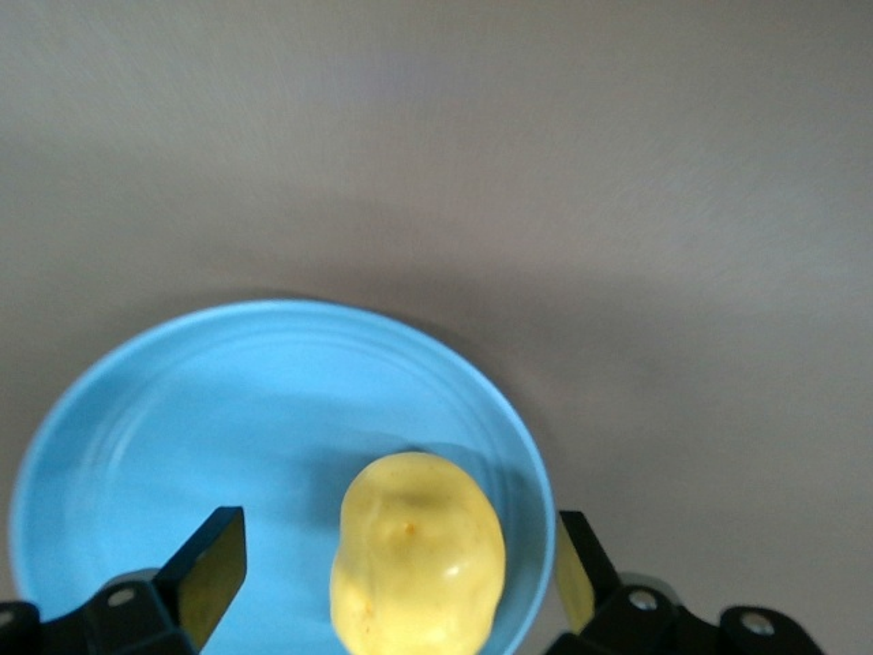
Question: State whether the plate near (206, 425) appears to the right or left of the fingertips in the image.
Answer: left

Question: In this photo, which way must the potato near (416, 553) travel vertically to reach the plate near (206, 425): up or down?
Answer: up

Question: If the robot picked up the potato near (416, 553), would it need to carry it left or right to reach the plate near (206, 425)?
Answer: left

